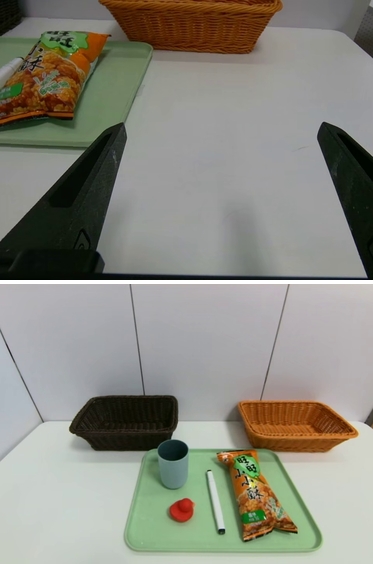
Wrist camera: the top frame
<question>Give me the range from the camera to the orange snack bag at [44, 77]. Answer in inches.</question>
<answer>11.5</answer>
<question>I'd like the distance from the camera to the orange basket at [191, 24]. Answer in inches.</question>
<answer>16.1</answer>
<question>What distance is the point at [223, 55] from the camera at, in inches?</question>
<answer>17.6</answer>
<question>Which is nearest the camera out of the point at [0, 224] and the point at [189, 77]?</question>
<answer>point at [0, 224]</answer>
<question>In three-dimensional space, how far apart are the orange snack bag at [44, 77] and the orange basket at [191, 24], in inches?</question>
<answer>9.4</answer>
